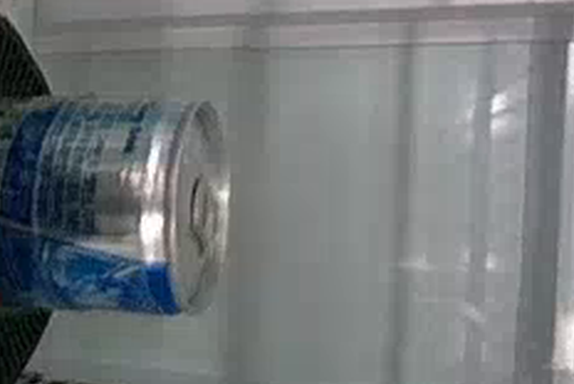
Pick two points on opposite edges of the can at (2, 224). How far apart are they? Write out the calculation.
Physical size ~ 5.0 cm
Endpoints: (0, 299), (8, 99)
Size in pixels = sqrt((8 - 0)**2 + (299 - 99)**2) = 200 px
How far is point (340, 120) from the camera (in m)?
0.265
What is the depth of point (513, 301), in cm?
25.5
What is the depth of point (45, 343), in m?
0.295
